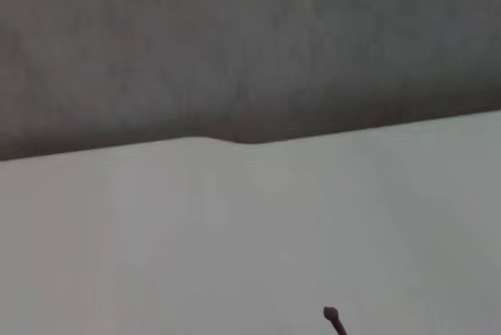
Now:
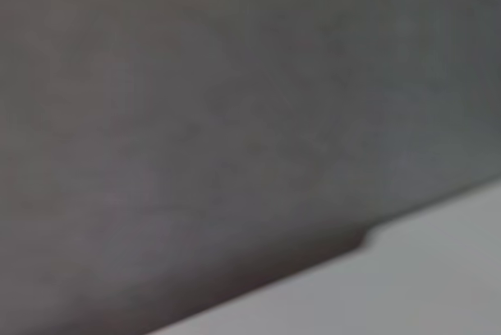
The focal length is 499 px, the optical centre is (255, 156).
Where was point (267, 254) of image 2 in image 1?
[458, 94]
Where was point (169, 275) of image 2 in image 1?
[351, 90]
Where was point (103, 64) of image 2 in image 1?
out of view
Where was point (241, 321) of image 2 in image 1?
[428, 147]
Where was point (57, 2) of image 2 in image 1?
out of view
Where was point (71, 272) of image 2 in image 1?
[260, 61]
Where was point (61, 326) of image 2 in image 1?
[240, 116]
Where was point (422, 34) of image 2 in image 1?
out of view
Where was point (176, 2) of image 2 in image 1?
out of view
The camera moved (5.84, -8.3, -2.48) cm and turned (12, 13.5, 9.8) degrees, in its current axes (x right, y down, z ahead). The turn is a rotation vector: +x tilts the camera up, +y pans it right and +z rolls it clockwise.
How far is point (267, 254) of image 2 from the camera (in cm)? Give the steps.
In image 1: (458, 94)
Lens distortion: small
Corrected for the turn = (458, 94) rotated by (-12, -13.5, -9.8) degrees = (326, 178)
Disparity in y = 178 - 254 = -76 px
Pixels from centre = 178 - 156 = 22 px
Depth = (focal length * move down - pixels from centre * move ahead) / disparity = (499 * (-8.3) - 22 * (-2.48)) / (-76) = (-4141.7 - (-54.56)) / (-76) = -4087.14 / (-76) = 53.8 cm
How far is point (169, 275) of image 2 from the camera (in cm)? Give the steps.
In image 1: (351, 90)
Lens distortion: small
Corrected for the turn = (351, 90) rotated by (-12, -13.5, -9.8) degrees = (229, 190)
Disparity in y = 190 - 275 = -85 px
Pixels from centre = 190 - 156 = 34 px
Depth = (focal length * move down - pixels from centre * move ahead) / disparity = (499 * (-8.3) - 34 * (-2.48)) / (-85) = (-4141.7 - (-84.32)) / (-85) = -4057.38 / (-85) = 47.7 cm
